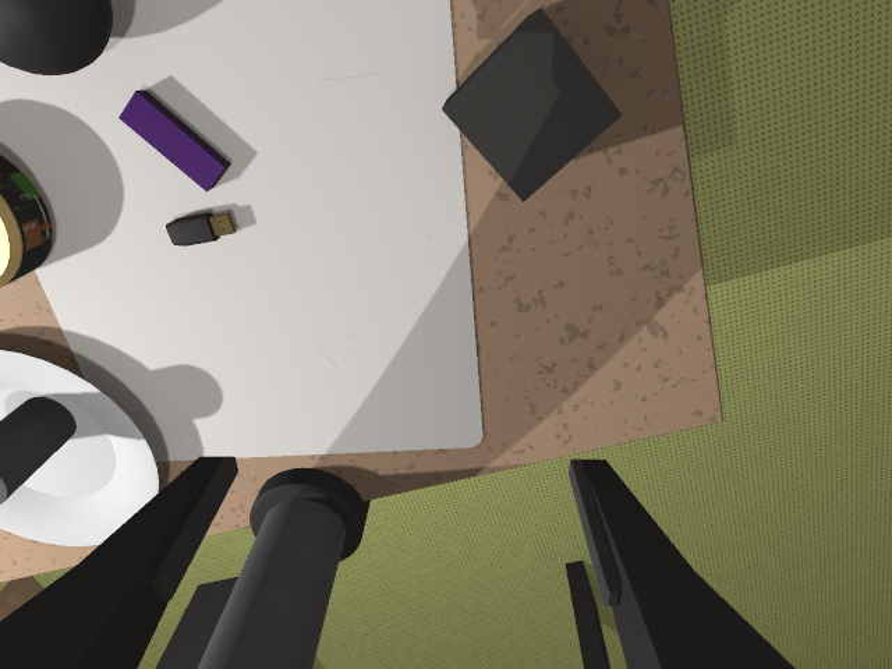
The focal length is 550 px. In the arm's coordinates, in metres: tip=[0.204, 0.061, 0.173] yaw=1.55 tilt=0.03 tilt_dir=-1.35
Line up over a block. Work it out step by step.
Block: at (531, 106)
Going straight down, the gripper lands at: (449, 188)
Gap right in the picture ~ 0.039 m
Gap up in the picture ~ 0.049 m
Picture right, in the arm's axes = (cos(yaw), sin(yaw)) = (cos(1.55), sin(1.55)) = (0.021, 1.000)
Picture up, in the arm's axes = (-sin(yaw), cos(yaw)) = (-1.000, 0.021)
Move = gap right * picture right + gap up * picture up = 0.039 * (0.021, 1.000) + 0.049 * (-1.000, 0.021) = (-0.048, 0.040) m
New position = tip + move = (0.204, 0.061) + (-0.048, 0.040) = (0.156, 0.101) m
Distance to move = sqrt((-0.048)**2 + 0.040**2) = 0.062 m
Lined up before the move (within 0.02 m)? 0.062 >= 0.02, so no
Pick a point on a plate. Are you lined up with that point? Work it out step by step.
Plate: at (85, 464)
Going straight down, the gripper lands at: (449, 188)
Gap right in the picture ~ -0.287 m
Gap up in the picture ~ -0.216 m
Picture right, in the arm's axes = (cos(yaw), sin(yaw)) = (cos(1.55), sin(1.55)) = (0.021, 1.000)
Picture up, in the arm's axes = (-sin(yaw), cos(yaw)) = (-1.000, 0.021)
Move = gap right * picture right + gap up * picture up = -0.287 * (0.021, 1.000) + (-0.216) * (-1.000, 0.021) = (0.210, -0.292) m
New position = tip + move = (0.204, 0.061) + (0.210, -0.292) = (0.414, -0.231) m
Distance to move = sqrt(0.210**2 + (-0.292)**2) = 0.360 m
Lined up (within 0.02 m)? 0.360 >= 0.02, so no
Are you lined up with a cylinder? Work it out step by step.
Cylinder: at (31, 439)
Going straight down, the gripper lands at: (449, 188)
Gap right in the picture ~ -0.284 m
Gap up in the picture ~ -0.162 m
Picture right, in the arm's axes = (cos(yaw), sin(yaw)) = (cos(1.55), sin(1.55)) = (0.021, 1.000)
Picture up, in the arm's axes = (-sin(yaw), cos(yaw)) = (-1.000, 0.021)
Move = gap right * picture right + gap up * picture up = -0.284 * (0.021, 1.000) + (-0.162) * (-1.000, 0.021) = (0.156, -0.287) m
New position = tip + move = (0.204, 0.061) + (0.156, -0.287) = (0.360, -0.226) m
Distance to move = sqrt(0.156**2 + (-0.287)**2) = 0.327 m
Lined up (within 0.02 m)? 0.327 >= 0.02, so no
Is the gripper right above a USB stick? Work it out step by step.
USB stick: at (200, 229)
Going straight down, the gripper lands at: (449, 188)
Gap right in the picture ~ -0.151 m
Gap up in the picture ~ -0.023 m
Picture right, in the arm's axes = (cos(yaw), sin(yaw)) = (cos(1.55), sin(1.55)) = (0.021, 1.000)
Picture up, in the arm's axes = (-sin(yaw), cos(yaw)) = (-1.000, 0.021)
Move = gap right * picture right + gap up * picture up = -0.151 * (0.021, 1.000) + (-0.023) * (-1.000, 0.021) = (0.020, -0.151) m
New position = tip + move = (0.204, 0.061) + (0.020, -0.151) = (0.224, -0.090) m
Distance to move = sqrt(0.020**2 + (-0.151)**2) = 0.152 m
Lined up (within 0.02 m)? 0.152 >= 0.02, so no
